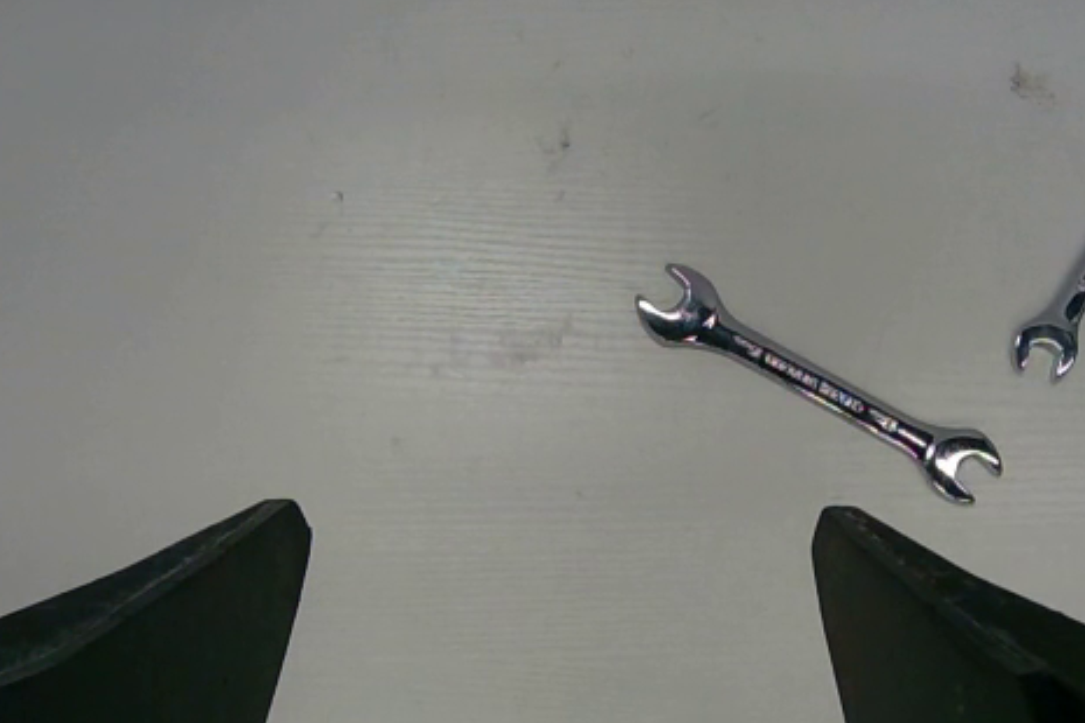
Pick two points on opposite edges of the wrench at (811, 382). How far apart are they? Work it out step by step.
True span ≈ 12.6 cm
Opposite edges: (677, 306), (957, 465)
Apparent span = √((957 − 677)² + (465 − 306)²) = 322 px
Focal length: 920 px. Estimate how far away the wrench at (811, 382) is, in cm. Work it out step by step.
Distance = focal length × true span / apparent span = 920 × 12.6 / 322 = 36.0 cm
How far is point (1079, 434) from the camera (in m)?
0.357
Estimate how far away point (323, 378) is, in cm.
37.0
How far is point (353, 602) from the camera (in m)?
0.360
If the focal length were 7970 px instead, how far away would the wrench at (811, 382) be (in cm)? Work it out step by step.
Distance = focal length × true span / apparent span = 7970 × 12.6 / 322 = 311.9 cm
